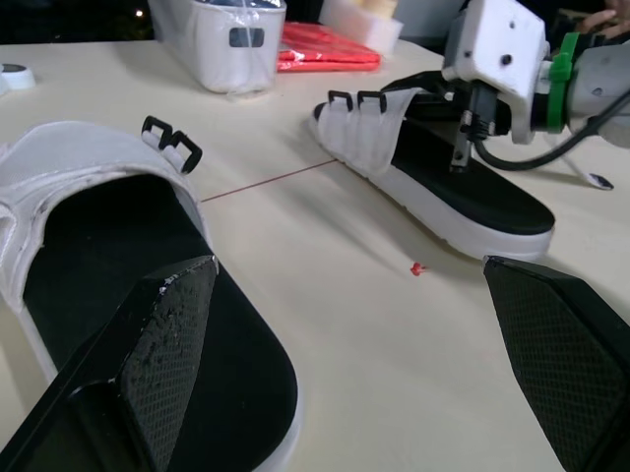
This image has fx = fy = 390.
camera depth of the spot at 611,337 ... 6cm
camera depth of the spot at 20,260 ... 16cm
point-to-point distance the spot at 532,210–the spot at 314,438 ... 20cm
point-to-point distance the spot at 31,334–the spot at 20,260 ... 3cm
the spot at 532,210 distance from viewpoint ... 25cm
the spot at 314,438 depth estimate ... 16cm
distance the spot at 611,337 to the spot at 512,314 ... 3cm
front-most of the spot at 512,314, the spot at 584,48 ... the spot at 512,314
